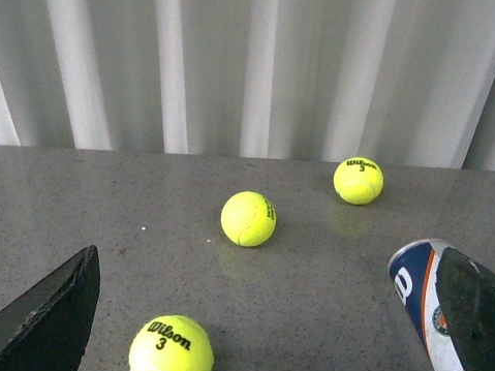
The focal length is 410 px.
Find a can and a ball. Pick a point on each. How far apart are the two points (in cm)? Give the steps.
Can: pixel (414, 264), depth ≈ 37.0 cm
Ball: pixel (171, 354), depth ≈ 31.3 cm
Offset in the image plane ≈ 22.0 cm
Depth offset = 37.0 - 31.3 = 5.7 cm
Distance = sqrt(offset in the image plane^2 + depth offset^2) = sqrt(22.0^2 + 5.7^2) = 22.7 cm
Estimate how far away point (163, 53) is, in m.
0.622
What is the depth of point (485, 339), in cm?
8.3
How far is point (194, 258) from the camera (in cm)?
48.9
